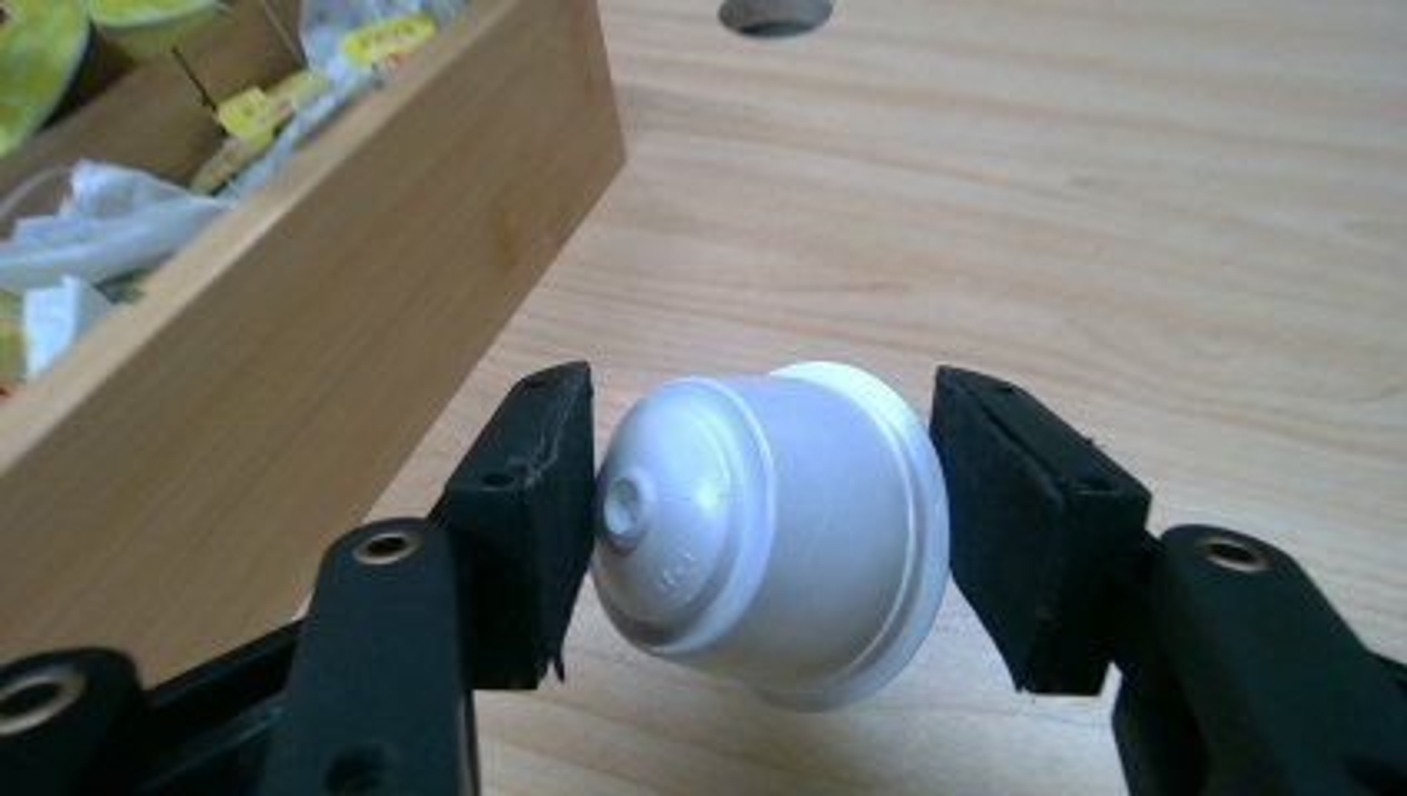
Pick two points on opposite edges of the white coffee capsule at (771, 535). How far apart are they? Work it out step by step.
Real size ~ 4.3 cm
Opposite edges: (598, 535), (947, 535)
Size in pixels = 947 - 598 = 349 px
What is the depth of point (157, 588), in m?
0.14
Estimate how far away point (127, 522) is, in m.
0.13
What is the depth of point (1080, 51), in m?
0.27
